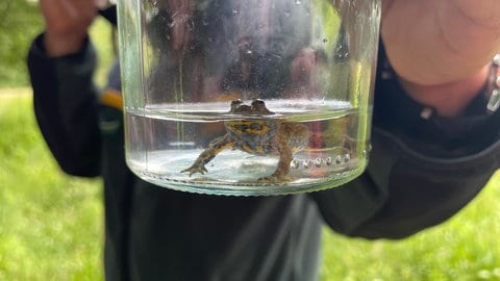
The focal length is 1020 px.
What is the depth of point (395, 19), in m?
0.355
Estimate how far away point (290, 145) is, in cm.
31.6
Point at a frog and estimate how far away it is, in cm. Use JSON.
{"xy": [256, 138], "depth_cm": 31.2}
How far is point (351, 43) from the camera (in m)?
0.342
